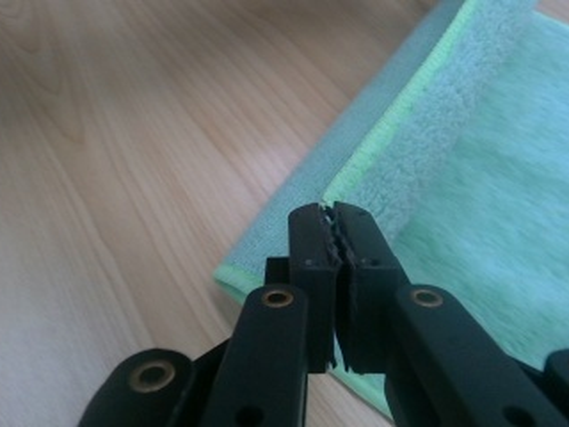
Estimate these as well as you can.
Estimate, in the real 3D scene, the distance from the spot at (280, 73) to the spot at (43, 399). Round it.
19cm

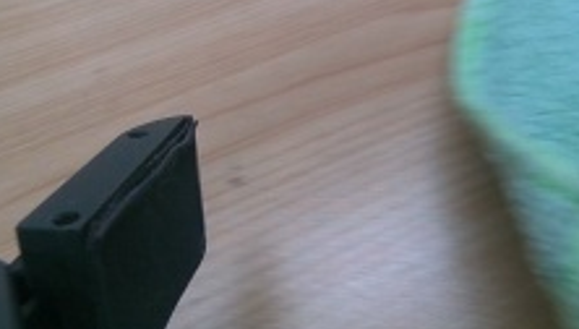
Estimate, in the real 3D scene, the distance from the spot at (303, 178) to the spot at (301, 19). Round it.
5cm

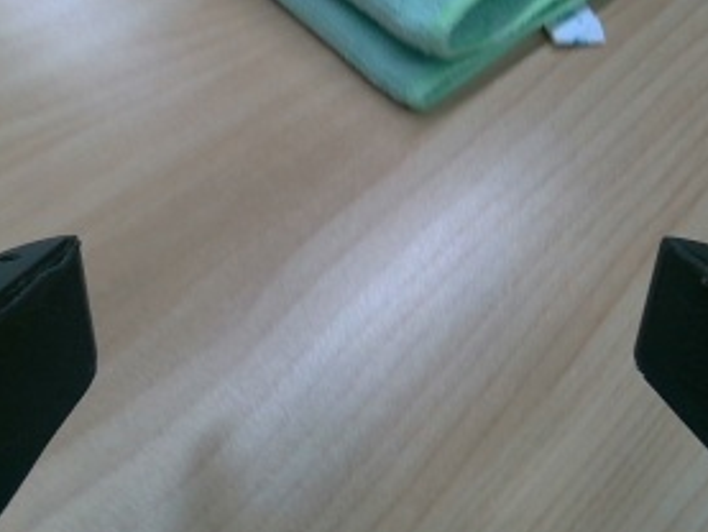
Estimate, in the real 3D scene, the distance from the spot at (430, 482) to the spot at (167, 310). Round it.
8cm

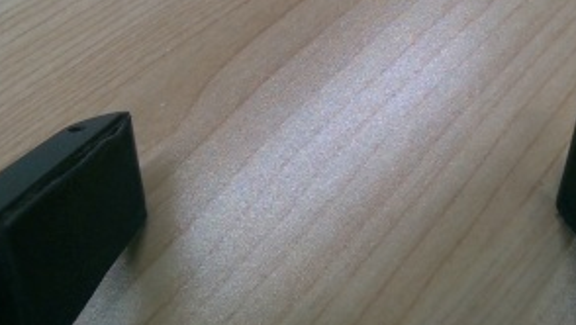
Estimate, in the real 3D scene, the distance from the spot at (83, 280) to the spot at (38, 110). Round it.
6cm

